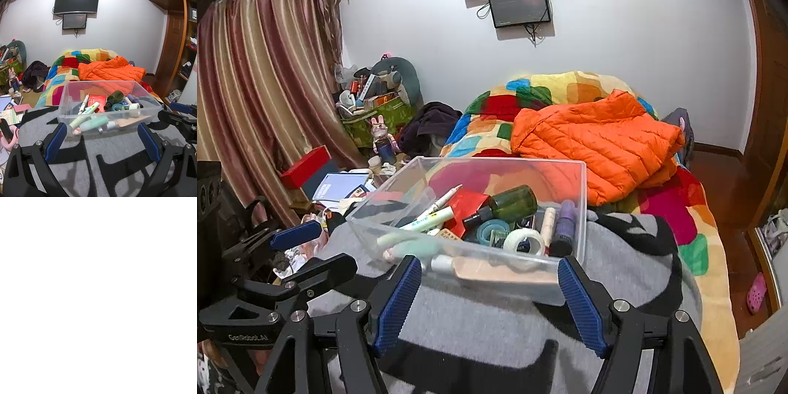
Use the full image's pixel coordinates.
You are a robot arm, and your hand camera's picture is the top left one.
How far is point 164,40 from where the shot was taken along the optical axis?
154.3 cm

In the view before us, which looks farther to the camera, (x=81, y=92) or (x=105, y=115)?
(x=81, y=92)

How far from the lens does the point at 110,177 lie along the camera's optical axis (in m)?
0.129

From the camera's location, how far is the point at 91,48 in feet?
5.165

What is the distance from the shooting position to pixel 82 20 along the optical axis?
1.115m

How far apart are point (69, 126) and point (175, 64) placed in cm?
230.0

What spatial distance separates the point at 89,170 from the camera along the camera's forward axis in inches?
5.59

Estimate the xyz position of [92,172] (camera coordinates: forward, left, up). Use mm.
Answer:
(138, 13, -144)

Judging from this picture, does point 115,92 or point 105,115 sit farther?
point 115,92

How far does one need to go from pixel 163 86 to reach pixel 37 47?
281.8 cm

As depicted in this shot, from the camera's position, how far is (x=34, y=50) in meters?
1.253

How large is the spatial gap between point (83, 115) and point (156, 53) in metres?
2.583

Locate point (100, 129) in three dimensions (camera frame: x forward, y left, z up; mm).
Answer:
(210, -4, -72)

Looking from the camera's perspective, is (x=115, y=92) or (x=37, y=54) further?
(x=37, y=54)

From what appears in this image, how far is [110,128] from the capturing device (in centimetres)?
21.7

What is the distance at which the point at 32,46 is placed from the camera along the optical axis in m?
1.184

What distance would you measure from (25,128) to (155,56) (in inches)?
106.27
